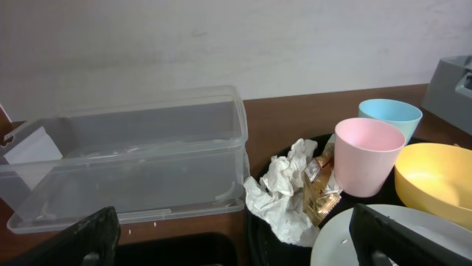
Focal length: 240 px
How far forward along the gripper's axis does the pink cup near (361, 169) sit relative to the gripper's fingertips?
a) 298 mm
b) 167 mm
b) 167 mm
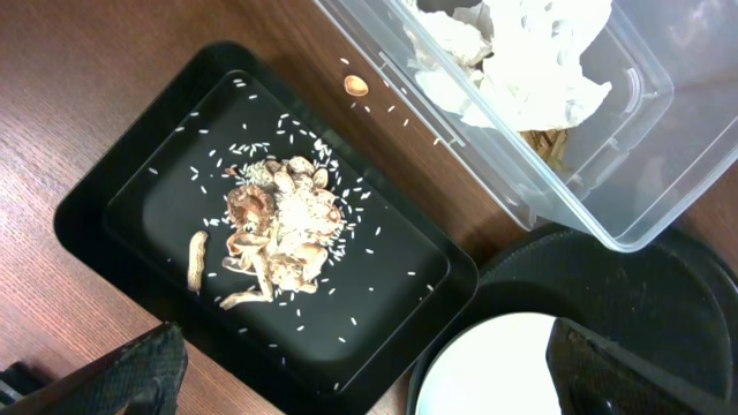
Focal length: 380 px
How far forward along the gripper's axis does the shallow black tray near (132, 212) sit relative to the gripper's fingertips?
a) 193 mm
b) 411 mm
a) 193 mm
